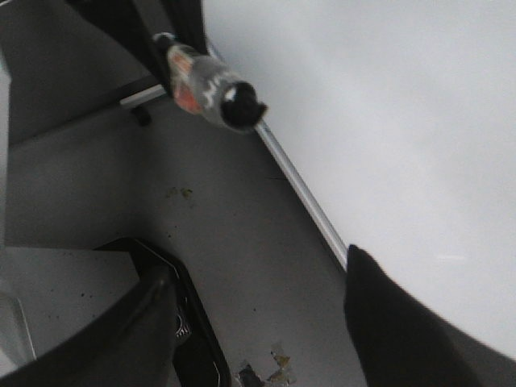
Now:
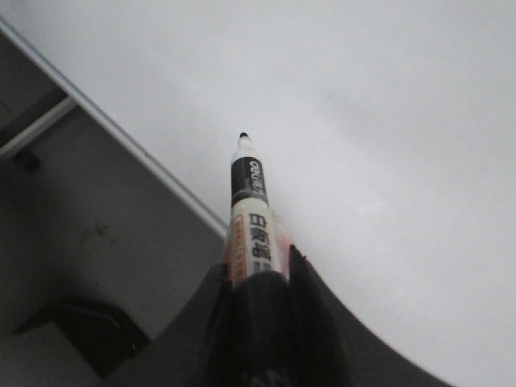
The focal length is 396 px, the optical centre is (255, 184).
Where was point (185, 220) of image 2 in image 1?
[261, 205]
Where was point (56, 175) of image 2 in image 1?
[162, 132]
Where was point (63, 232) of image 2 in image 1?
[154, 183]
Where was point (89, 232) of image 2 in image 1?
[175, 190]
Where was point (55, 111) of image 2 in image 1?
hidden
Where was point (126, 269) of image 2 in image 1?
[198, 233]
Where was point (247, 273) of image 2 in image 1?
on the gripper
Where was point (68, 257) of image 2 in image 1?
[152, 206]
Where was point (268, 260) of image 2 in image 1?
moved
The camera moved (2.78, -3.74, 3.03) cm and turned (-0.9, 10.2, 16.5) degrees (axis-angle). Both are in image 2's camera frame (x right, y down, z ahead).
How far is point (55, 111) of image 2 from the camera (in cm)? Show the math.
In image 1: hidden, so can't triangulate
Depth ≈ 117.3 cm
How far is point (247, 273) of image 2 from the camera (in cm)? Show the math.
In image 1: it moves with the camera, so can't triangulate
Depth ≈ 10.3 cm
